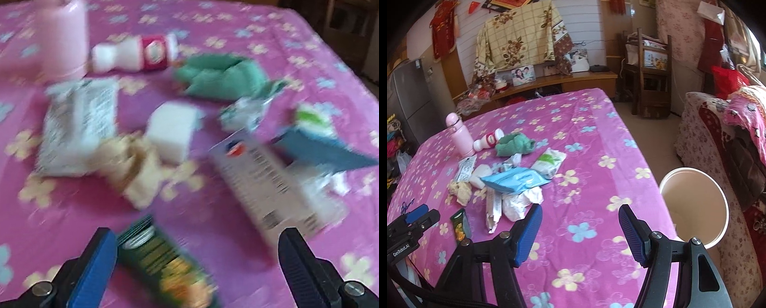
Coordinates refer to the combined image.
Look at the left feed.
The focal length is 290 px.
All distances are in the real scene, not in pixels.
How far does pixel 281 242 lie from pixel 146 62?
0.312 meters

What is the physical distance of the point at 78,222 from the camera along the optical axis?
0.710 feet

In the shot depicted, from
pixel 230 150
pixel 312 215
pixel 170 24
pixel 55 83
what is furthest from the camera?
pixel 170 24

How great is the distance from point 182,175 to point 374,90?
169.4 cm

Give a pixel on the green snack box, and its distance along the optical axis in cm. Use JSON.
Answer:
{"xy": [170, 277], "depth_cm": 17.9}

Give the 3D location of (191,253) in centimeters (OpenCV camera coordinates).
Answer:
(0.2, 7.8, 21.3)

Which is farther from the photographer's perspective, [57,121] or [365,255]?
[57,121]

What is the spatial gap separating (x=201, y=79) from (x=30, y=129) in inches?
8.13

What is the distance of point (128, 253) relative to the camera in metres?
0.190

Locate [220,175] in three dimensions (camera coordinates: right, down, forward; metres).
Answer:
(0.029, 0.021, 0.272)

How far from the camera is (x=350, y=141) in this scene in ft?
1.123

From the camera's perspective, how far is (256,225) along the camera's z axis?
237 mm

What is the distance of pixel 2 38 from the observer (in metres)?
0.436

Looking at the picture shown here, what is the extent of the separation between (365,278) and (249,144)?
170 millimetres

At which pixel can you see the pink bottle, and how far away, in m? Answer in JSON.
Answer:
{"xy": [62, 21], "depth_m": 0.281}

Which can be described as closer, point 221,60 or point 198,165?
point 198,165

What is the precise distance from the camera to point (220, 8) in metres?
0.647

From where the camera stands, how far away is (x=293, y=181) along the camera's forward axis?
230mm

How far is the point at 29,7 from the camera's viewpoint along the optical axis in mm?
564
